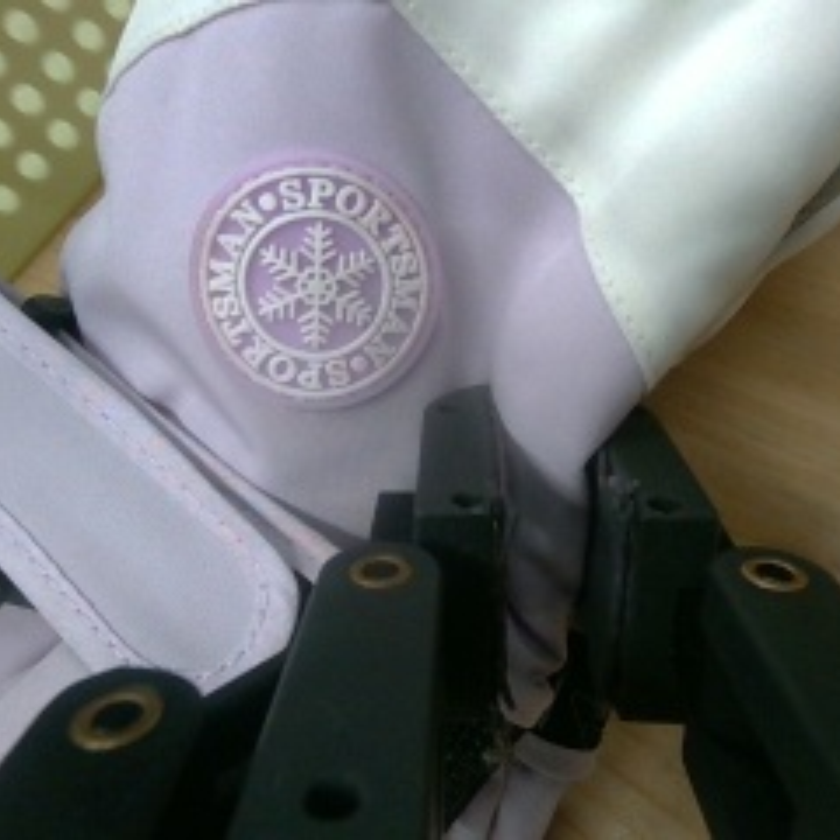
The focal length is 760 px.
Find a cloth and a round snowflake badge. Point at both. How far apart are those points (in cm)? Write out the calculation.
Cloth: pixel (540, 509), depth: about 9.2 cm
Round snowflake badge: pixel (316, 281), depth: about 8.4 cm
Gap across the image: about 3.6 cm
Depth gap = 9.2 - 8.4 = 0.8 cm
Total distance = sqrt(gap across the image^2 + depth gap^2) = sqrt(3.6^2 + 0.8^2) = 3.7 cm
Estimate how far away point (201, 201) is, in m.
0.084
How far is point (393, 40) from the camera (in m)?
0.080
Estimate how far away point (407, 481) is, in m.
0.092
